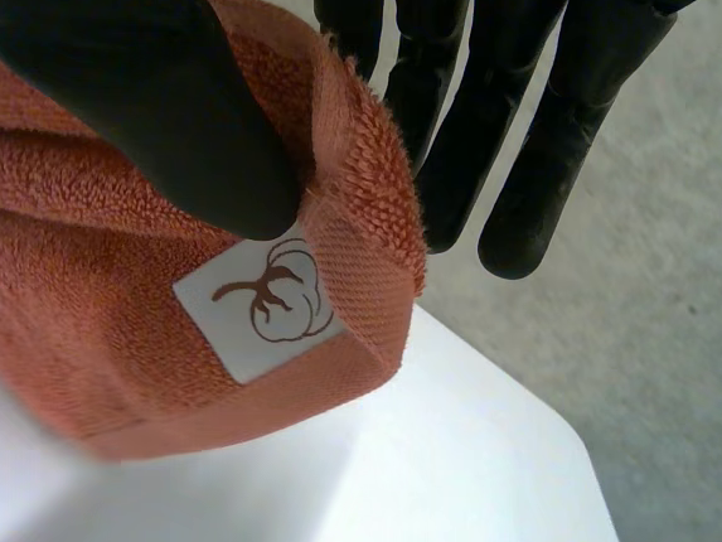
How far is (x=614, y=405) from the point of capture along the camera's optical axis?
2.138ft

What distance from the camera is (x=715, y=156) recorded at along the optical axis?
56.1cm

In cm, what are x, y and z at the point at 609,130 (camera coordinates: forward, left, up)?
(58.1, -29.3, 16.6)

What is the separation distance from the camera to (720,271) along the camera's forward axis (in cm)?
58.7

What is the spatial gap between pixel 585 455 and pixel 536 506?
218 millimetres

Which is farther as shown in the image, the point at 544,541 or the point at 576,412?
the point at 576,412

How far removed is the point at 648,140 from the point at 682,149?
0.125 feet

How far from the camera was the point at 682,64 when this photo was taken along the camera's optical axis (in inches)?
21.60

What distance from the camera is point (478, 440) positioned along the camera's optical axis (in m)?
0.450

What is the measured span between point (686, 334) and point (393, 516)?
1.630ft

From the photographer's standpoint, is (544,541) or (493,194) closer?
(544,541)

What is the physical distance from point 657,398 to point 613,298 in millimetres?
146

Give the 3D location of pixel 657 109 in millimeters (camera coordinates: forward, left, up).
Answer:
(564, -340, 186)

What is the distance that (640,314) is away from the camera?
2.030 ft

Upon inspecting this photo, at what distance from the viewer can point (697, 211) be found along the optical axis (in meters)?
0.578

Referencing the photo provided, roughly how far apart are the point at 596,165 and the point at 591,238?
89mm

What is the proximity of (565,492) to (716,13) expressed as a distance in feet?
1.737

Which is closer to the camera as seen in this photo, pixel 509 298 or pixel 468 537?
pixel 468 537

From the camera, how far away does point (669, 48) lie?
548 mm

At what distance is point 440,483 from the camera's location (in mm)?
359

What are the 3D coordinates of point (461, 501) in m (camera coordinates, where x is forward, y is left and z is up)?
(0.357, -0.072, -0.165)
